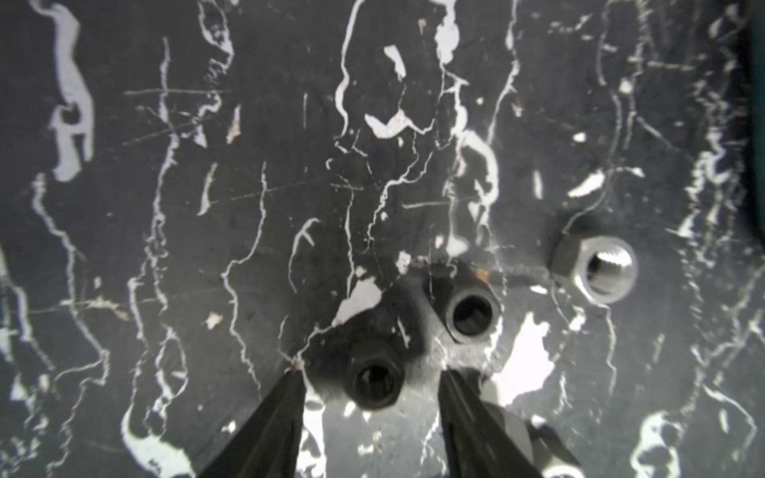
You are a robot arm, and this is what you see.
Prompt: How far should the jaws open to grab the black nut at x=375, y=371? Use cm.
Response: The black nut at x=375, y=371 is roughly 2.0cm across.

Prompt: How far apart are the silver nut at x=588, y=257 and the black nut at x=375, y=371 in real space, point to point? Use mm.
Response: The 3D distance between the silver nut at x=588, y=257 and the black nut at x=375, y=371 comes to 87mm.

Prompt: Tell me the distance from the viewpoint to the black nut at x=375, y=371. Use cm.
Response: The distance between the lens and the black nut at x=375, y=371 is 10.4cm.

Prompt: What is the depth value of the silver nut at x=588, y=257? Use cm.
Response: The camera is separated from the silver nut at x=588, y=257 by 9.5cm.

